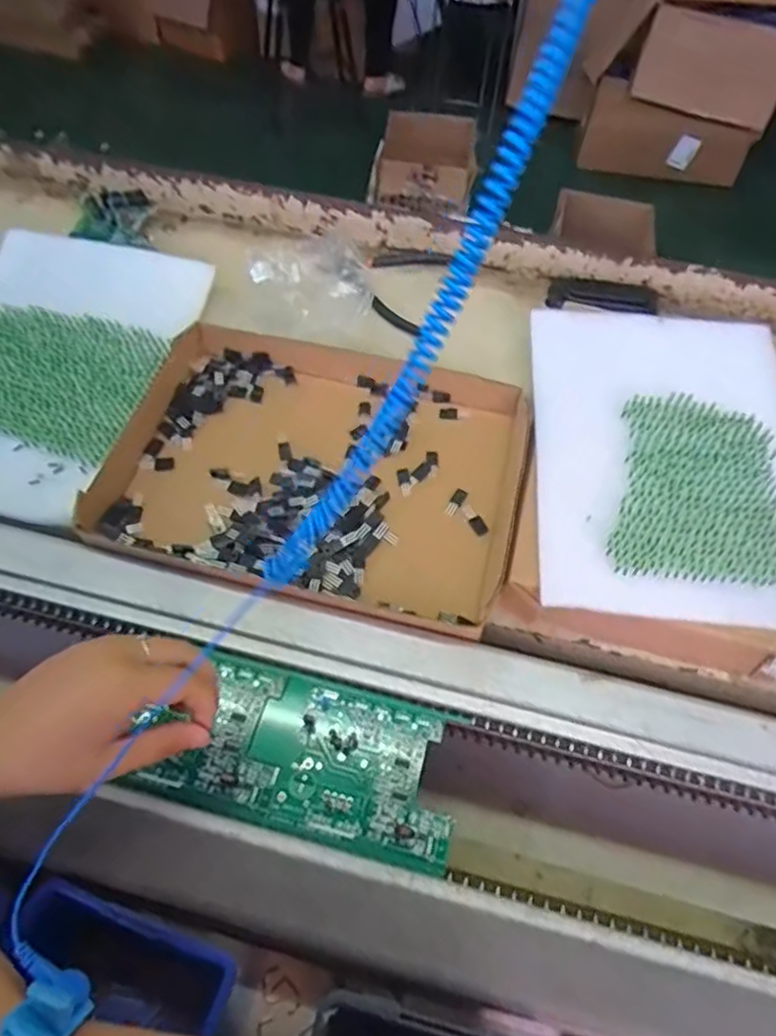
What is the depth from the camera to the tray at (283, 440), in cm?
53.2
